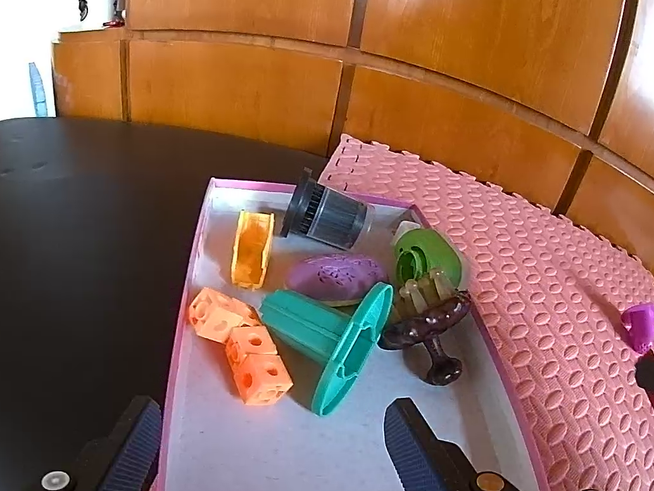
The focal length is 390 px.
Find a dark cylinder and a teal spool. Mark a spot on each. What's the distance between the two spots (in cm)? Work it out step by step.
Dark cylinder: at (325, 217), depth ≈ 28.3 cm
Teal spool: at (332, 344), depth ≈ 19.0 cm
Gap in the image plane ≈ 8.3 cm
Depth gap = 28.3 - 19.0 = 9.3 cm
Straight-line distance = √(gap in the image plane² + depth gap²) = √(8.3² + 9.3²) = 12.5 cm
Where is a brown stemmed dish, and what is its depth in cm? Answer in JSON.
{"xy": [433, 337], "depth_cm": 22.0}
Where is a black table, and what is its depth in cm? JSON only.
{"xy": [9, 249], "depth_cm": 32.8}
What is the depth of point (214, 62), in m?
0.523
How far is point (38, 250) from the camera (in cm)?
32.9
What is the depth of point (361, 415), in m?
0.205
